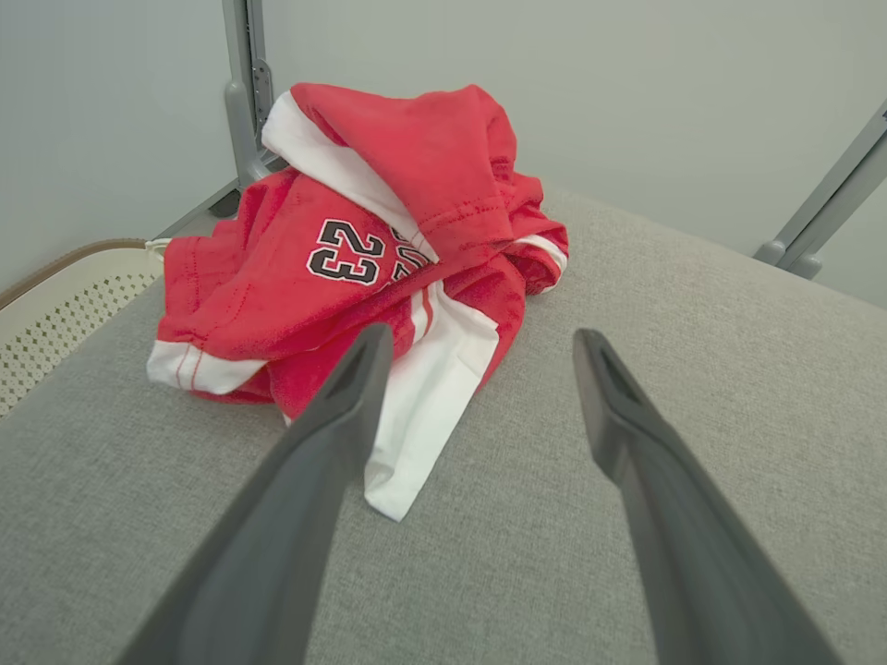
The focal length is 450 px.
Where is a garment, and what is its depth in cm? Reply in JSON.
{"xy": [413, 157], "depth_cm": 19.7}
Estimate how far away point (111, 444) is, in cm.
20.6
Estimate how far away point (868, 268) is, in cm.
74.0
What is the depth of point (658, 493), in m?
0.068
